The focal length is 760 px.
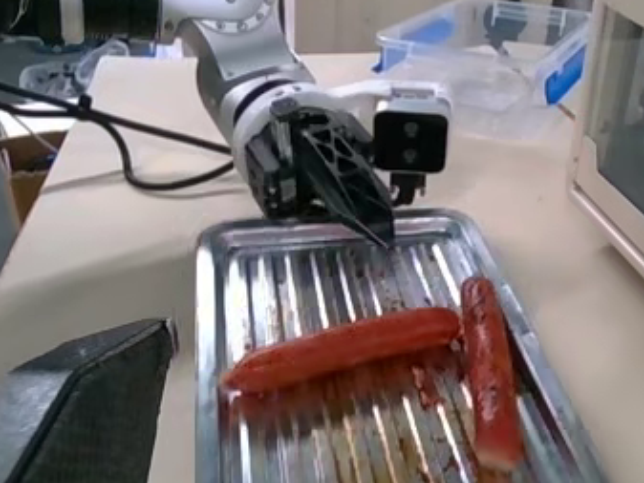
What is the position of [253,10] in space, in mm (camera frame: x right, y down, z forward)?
(-37, -128, 429)

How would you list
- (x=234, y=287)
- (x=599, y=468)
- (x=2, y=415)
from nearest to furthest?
(x=2, y=415) → (x=599, y=468) → (x=234, y=287)

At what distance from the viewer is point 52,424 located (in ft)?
0.229

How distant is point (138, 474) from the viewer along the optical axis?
3.50 inches

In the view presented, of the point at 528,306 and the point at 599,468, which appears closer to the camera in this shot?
the point at 599,468

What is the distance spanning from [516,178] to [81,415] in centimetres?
52.5

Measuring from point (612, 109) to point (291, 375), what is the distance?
0.236 meters

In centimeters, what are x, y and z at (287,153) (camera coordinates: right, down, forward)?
(-1.7, -4.4, 39.0)

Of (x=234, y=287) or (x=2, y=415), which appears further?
(x=234, y=287)

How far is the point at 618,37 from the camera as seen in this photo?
0.395 metres

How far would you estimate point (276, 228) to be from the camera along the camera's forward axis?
42.2 cm

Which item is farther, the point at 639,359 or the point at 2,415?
the point at 639,359

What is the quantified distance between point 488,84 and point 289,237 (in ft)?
0.897

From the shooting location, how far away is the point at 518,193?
1.773 feet

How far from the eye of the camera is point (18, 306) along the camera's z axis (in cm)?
38.9

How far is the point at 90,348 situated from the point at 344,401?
0.243 meters

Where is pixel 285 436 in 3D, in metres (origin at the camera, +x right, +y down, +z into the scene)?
(-0.014, 0.079, 0.305)

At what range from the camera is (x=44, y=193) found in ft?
1.593

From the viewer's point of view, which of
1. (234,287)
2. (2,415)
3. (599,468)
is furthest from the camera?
(234,287)

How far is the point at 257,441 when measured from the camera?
0.304 m

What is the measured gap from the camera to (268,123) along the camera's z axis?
39.5 cm

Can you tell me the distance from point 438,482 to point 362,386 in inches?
2.36

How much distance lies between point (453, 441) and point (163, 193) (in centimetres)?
26.1
